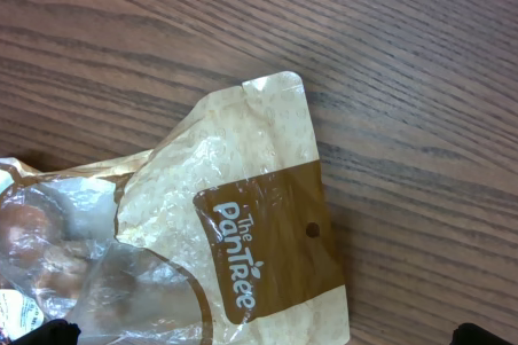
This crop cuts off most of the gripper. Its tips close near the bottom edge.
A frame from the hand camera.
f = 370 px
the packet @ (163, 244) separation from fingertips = 11.2 centimetres
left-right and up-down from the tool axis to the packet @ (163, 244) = 5.7 centimetres to the left, 2.7 centimetres down
